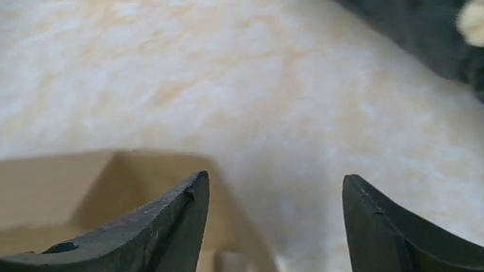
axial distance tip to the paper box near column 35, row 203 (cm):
2.5
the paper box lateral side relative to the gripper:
left
